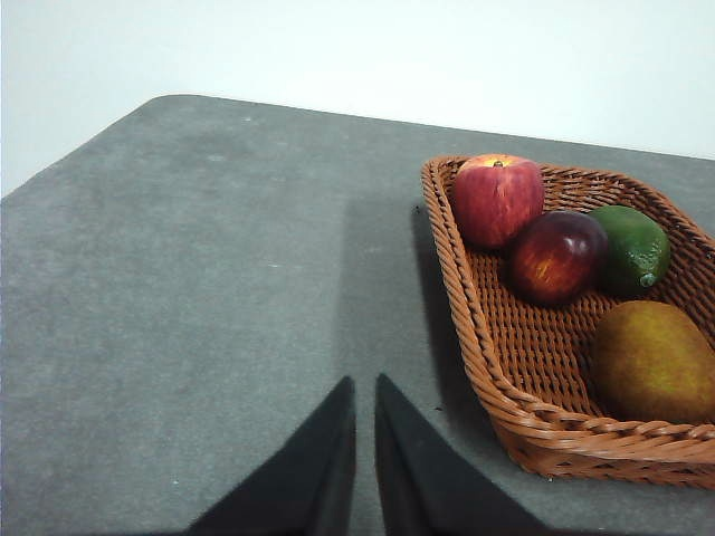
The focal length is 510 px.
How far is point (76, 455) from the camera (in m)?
0.225
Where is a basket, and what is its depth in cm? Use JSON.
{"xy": [525, 352], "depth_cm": 30.6}
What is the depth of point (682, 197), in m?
0.589
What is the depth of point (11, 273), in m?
0.327
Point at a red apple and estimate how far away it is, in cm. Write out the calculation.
Position in the image: (497, 194)
Endpoints: (497, 154), (497, 248)
Size in the image = 248 − 154 = 94 px
Real size ≈ 7.2 cm
Depth = focal length × real size / size in the image = 510 × 7.2 / 94 = 39.1 cm
